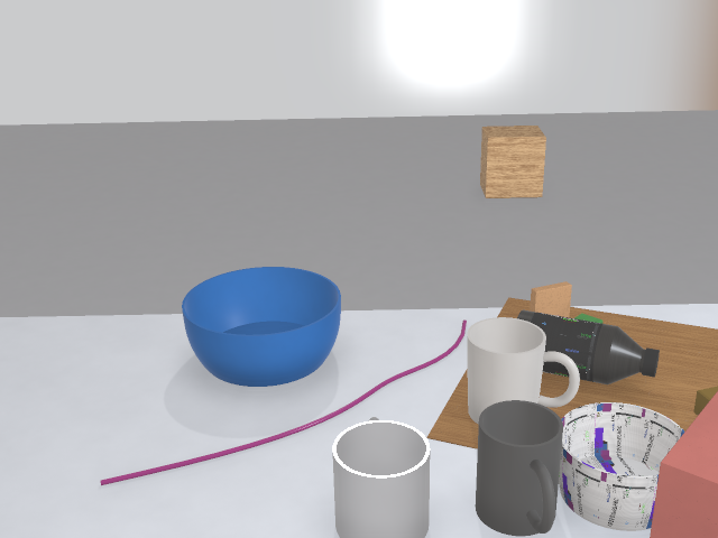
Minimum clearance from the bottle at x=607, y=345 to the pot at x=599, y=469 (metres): 0.111
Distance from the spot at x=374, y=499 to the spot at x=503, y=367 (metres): 0.217
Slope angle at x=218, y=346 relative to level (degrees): 86
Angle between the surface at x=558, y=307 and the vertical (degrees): 0
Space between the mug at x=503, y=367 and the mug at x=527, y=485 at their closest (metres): 0.080
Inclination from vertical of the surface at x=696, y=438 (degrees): 90
